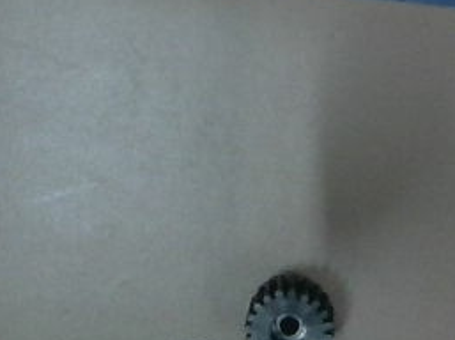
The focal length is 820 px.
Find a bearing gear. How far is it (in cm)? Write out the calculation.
Position in the image: (291, 324)
Edges: (245, 323), (333, 323)
Span in the image = 333 - 245 = 88 px
Actual span ≈ 2.2 cm
Depth = focal length * actual span / span in the image = 820 * 2.2 / 88 = 20.5 cm
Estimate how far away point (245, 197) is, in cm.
20.5
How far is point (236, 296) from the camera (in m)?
0.211
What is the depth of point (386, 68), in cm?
19.6
